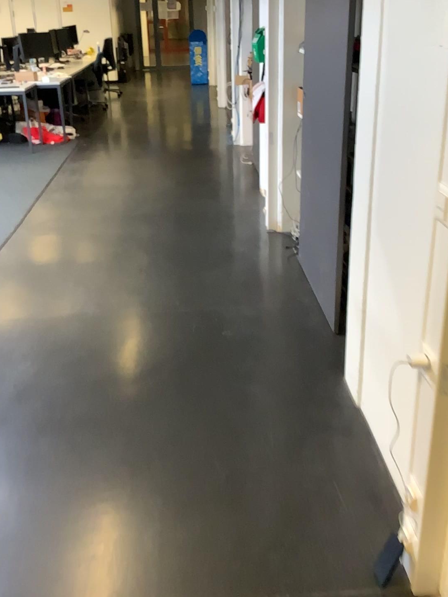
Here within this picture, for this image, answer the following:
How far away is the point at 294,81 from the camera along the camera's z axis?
168 inches

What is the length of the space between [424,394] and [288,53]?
123 inches

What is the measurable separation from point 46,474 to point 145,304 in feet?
4.72

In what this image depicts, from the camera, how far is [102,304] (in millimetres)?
3691

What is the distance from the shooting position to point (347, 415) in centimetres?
267

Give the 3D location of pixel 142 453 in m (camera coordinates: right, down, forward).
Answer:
(-0.30, 0.58, 2.50)

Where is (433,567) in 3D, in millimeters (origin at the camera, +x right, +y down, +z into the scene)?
(559, 717, 1811)

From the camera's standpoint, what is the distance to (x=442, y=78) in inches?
64.1

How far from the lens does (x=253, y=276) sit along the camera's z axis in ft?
13.2

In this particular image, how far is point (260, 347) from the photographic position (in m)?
3.21

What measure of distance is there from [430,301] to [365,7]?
1079mm

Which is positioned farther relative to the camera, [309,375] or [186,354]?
[186,354]

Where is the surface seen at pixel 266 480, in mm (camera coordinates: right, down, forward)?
(147, 632, 2336)

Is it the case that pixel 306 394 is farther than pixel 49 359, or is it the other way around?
pixel 49 359

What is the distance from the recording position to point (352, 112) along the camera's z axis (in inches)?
109

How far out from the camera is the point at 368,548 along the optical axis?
2037mm

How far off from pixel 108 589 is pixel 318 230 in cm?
205

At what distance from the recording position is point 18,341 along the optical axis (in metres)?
3.31

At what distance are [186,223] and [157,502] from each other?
298 cm

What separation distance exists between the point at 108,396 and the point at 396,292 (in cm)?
133
